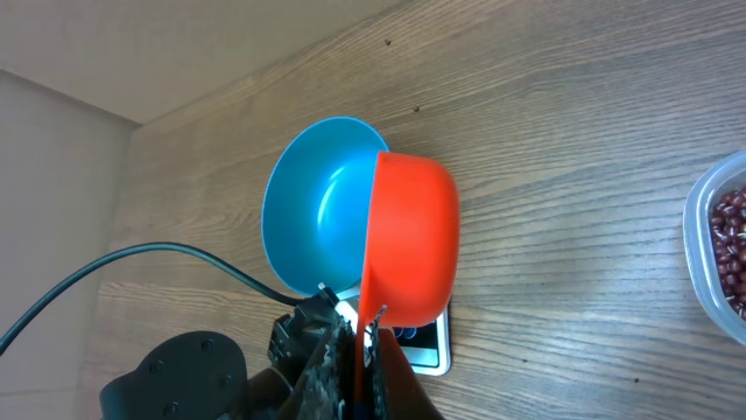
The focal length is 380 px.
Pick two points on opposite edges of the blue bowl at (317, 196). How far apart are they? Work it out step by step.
True size ≈ 16.6 cm
Opposite edges: (300, 292), (337, 117)
Apparent size = √((337 - 300)² + (292 - 117)²) = 179 px
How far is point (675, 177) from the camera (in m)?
0.28
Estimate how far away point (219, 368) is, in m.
0.21
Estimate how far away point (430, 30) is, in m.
0.45
